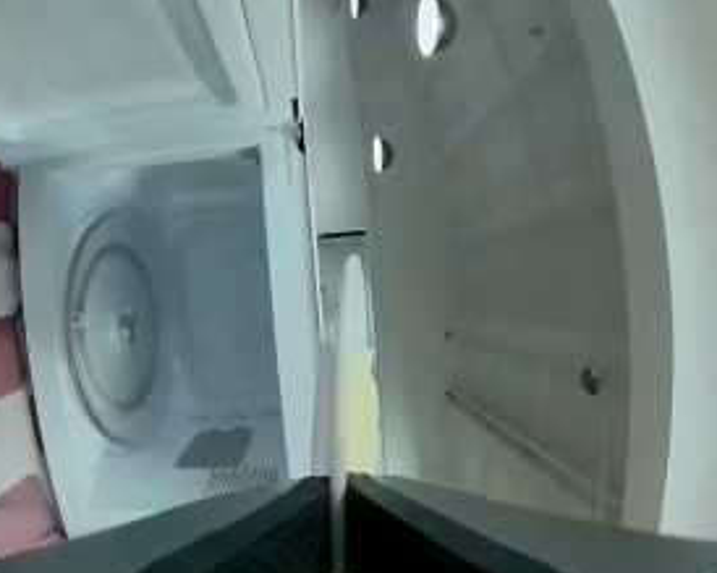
Measured in 3D, the distance from the point at 323,210 to the point at 66,477 is 5.39 m.
Measured in 3D, the distance from the point at 511,333 to the point at 459,307 is 1.19 m.
Measured in 3D, the distance from the point at 574,153 to the point at 611,495 is 2.68 m.
In camera coordinates, the point at 66,477 has a depth of 0.26 m.
Seen from the camera, of the point at 511,333 and the point at 323,210 the further one is the point at 323,210.
The point at 574,153 is at a depth of 2.92 m.
Along the camera's viewing axis, the point at 611,495 is 2.58 m out.
